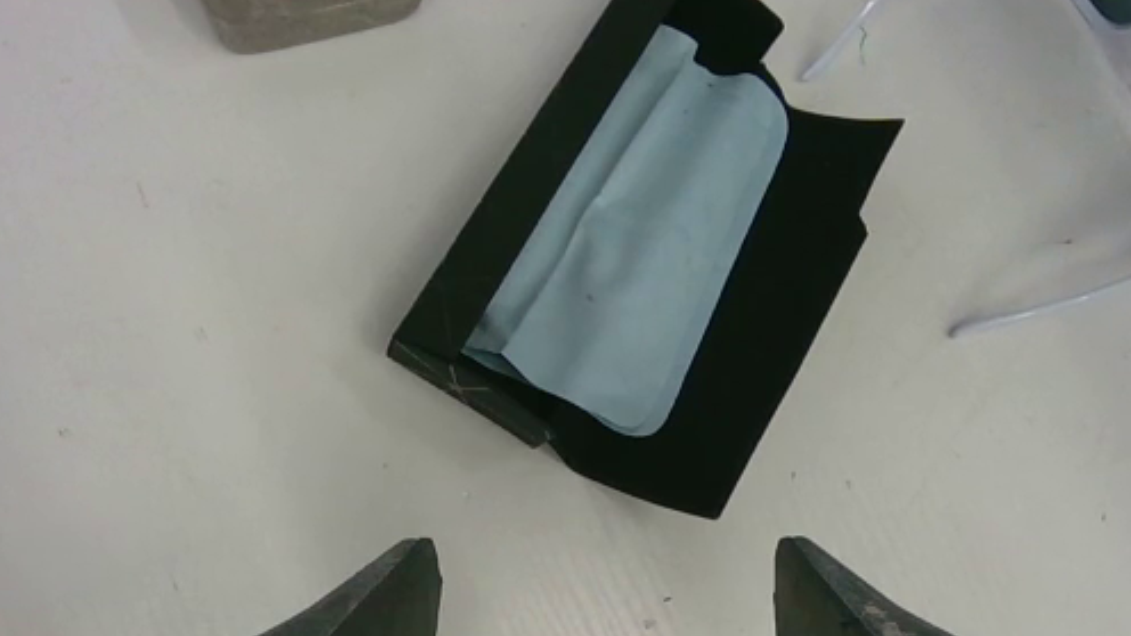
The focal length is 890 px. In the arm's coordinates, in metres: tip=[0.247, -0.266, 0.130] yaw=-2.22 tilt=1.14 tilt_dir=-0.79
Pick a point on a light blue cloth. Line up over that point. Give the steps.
Light blue cloth: pixel (637, 240)
Going straight down, the gripper lands at: (492, 600)
Gap right in the picture ≈ 0.042 m
Gap up in the picture ≈ 0.112 m
Picture right, in the arm's axes = (cos(yaw), sin(yaw)) = (cos(-2.22), sin(-2.22)) = (-0.605, -0.797)
Picture up, in the arm's axes = (-sin(yaw), cos(yaw)) = (0.797, -0.605)
Move = gap right × picture right + gap up × picture up = 0.042 × (-0.605, -0.797) + 0.112 × (0.797, -0.605) = (0.064, -0.101) m
Target = tip + move = (0.247, -0.266) + (0.064, -0.101) = (0.311, -0.367) m
Length of the move = √(0.064² + (-0.101)²) = 0.120 m
Lined up before the move (within 0.02 m)? 0.120 ≥ 0.02, so no
